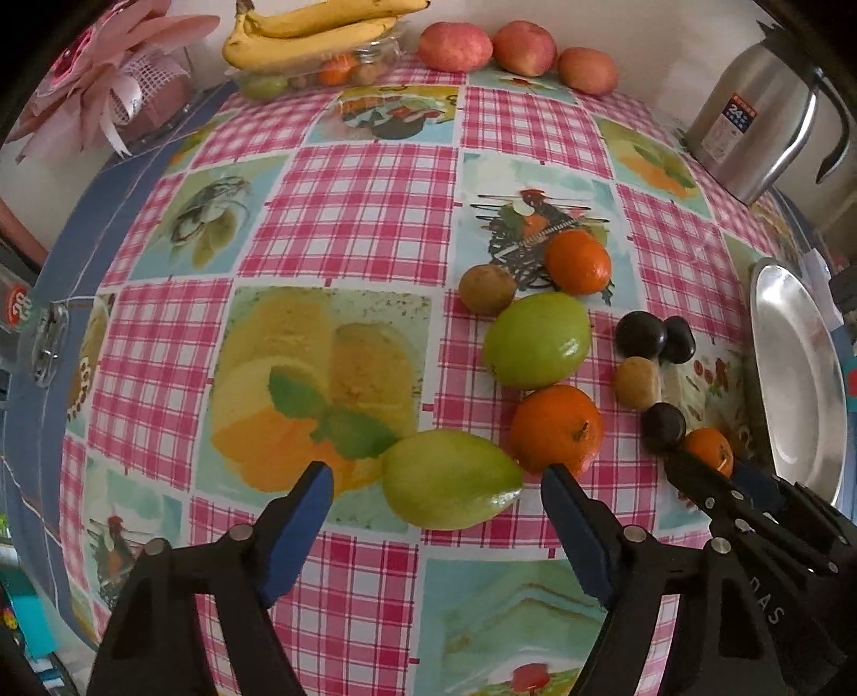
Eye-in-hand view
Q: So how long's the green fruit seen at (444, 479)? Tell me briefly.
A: Best guess, 2.0 in.
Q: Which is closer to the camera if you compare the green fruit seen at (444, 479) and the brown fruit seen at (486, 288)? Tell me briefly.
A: The green fruit is nearer.
